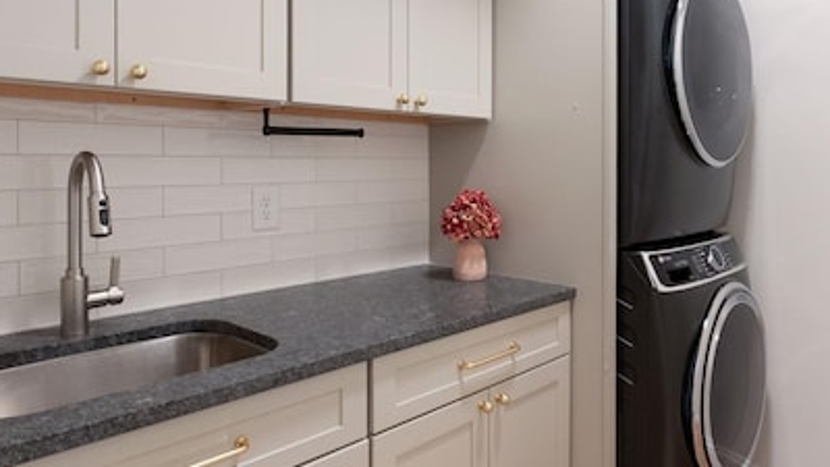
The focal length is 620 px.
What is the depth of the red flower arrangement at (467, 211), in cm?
189.8
